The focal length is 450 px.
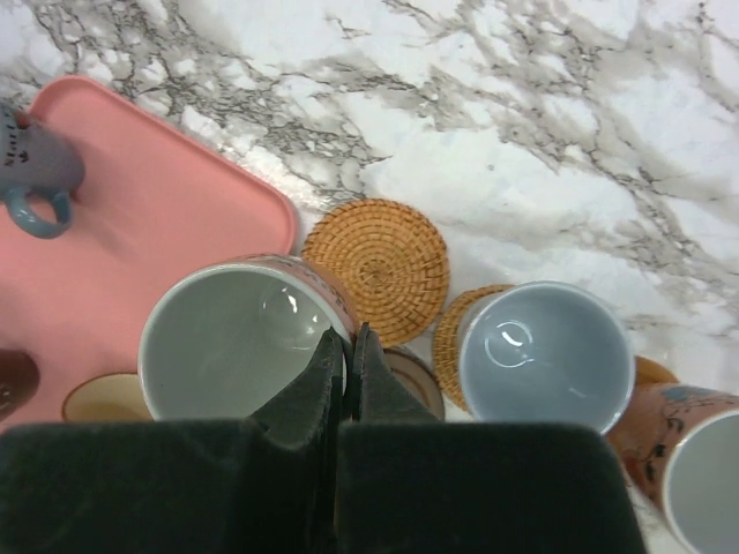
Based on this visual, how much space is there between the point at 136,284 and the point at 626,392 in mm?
327

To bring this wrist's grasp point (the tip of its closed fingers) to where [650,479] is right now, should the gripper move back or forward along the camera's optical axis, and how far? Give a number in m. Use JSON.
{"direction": "forward", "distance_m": 0.074}

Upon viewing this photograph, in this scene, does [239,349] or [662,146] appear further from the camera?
[662,146]

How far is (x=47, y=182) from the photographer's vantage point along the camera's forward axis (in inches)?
11.68

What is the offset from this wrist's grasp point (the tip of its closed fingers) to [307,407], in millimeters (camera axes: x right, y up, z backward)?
(-6, -4, 65)

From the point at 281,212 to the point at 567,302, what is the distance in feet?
0.657

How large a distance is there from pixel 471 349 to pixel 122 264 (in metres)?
0.265

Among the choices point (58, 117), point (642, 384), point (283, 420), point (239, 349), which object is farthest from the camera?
point (58, 117)

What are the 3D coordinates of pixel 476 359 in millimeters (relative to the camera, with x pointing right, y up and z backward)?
(59, -46, -259)

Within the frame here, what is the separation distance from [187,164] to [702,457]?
0.370 m

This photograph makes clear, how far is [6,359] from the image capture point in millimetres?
319

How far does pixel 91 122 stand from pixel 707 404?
1.418ft

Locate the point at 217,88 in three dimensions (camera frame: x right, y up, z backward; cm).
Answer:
(-11.5, 14.1, -33.3)

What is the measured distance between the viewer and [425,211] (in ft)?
1.067

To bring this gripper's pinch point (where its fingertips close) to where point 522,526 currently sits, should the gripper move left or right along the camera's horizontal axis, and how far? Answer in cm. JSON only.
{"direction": "right", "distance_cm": 1.6}

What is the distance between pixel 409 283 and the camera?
322mm

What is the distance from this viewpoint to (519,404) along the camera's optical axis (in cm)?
25.8

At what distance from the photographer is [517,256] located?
1.057 ft

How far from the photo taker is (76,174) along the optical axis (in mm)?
326

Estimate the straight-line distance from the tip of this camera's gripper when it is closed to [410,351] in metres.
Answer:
0.185

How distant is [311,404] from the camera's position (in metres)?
0.085

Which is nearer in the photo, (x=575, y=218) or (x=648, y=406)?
(x=648, y=406)

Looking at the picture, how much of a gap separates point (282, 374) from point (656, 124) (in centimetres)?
30.5

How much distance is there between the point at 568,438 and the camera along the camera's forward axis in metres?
0.033

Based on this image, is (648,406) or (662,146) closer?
(648,406)

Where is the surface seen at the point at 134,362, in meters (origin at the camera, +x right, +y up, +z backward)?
(-0.179, -0.063, -0.338)

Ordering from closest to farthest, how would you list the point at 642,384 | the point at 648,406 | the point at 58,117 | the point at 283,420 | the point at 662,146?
1. the point at 283,420
2. the point at 648,406
3. the point at 642,384
4. the point at 662,146
5. the point at 58,117
